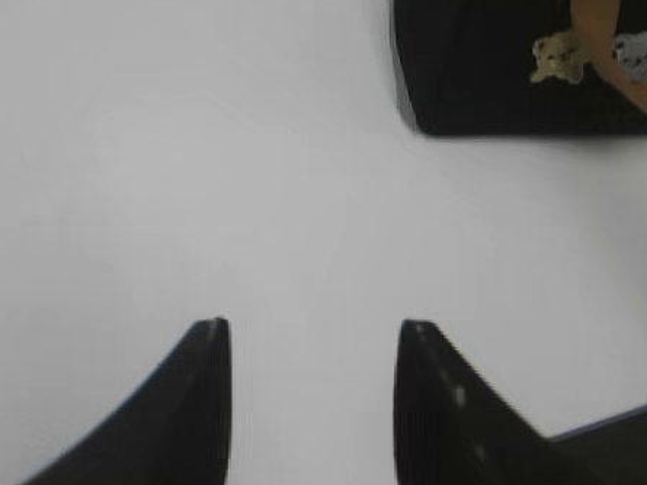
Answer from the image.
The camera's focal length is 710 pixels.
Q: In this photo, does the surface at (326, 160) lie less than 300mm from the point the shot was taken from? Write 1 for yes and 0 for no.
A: 0
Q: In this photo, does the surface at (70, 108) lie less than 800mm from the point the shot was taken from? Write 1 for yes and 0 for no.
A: 1
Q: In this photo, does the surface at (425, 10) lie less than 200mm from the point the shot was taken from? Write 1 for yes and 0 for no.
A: 0
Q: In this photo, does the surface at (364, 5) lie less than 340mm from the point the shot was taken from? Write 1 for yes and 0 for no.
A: 0
